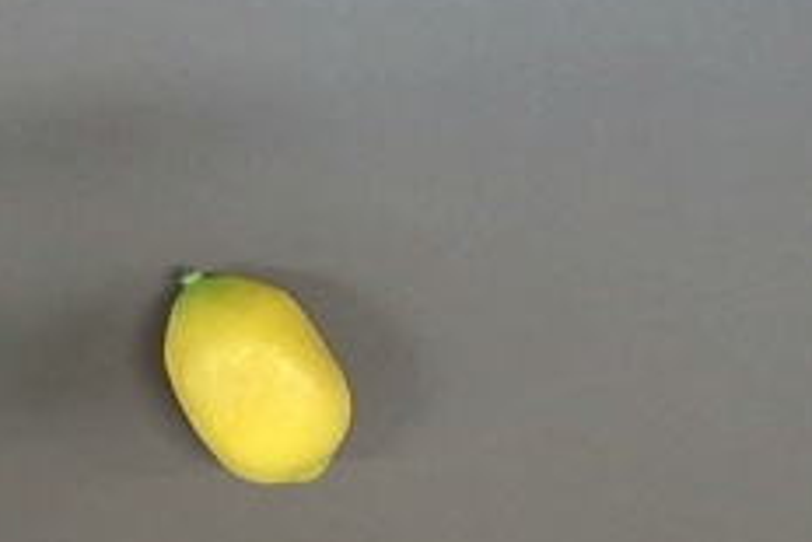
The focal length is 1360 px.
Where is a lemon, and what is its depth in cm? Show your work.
Location: (264, 375)
Edges: (185, 275), (321, 478)
Span in pixels = √((321 - 185)² + (478 - 275)²) = 244 px
Physical span ≈ 9.5 cm
Distance = focal length · physical span / span in pixels = 1360 · 9.5 / 244 = 53.0 cm
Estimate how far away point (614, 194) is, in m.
0.557
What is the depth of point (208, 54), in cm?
54.8
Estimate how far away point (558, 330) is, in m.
0.564
